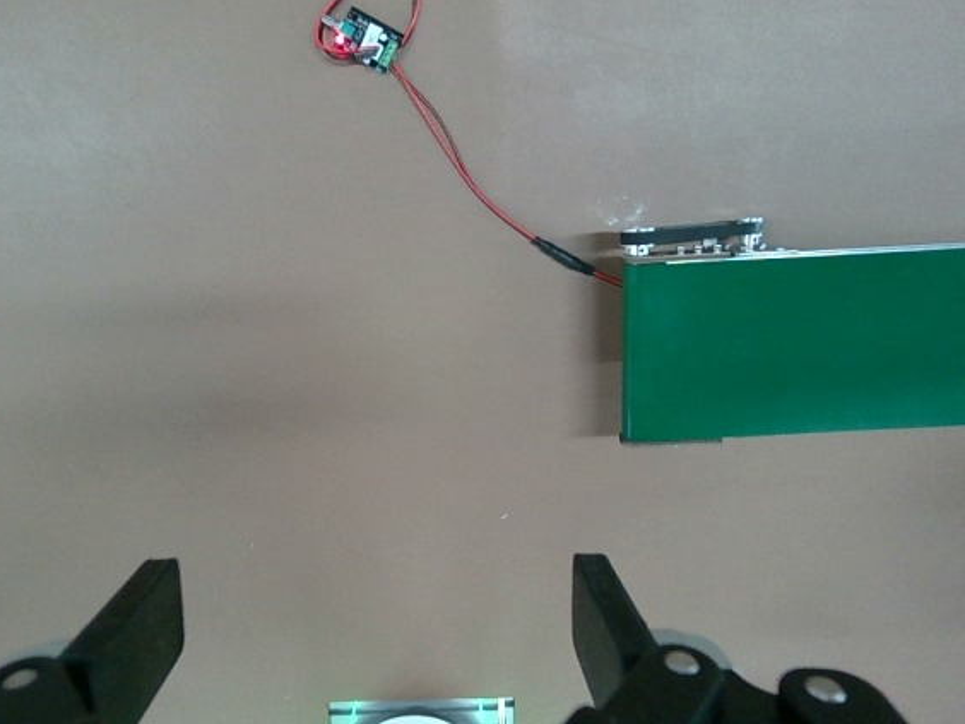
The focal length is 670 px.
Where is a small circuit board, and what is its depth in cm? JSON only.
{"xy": [373, 40], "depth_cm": 53.8}
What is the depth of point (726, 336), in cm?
52.3
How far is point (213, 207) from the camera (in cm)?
58.1
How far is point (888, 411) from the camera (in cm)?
53.0
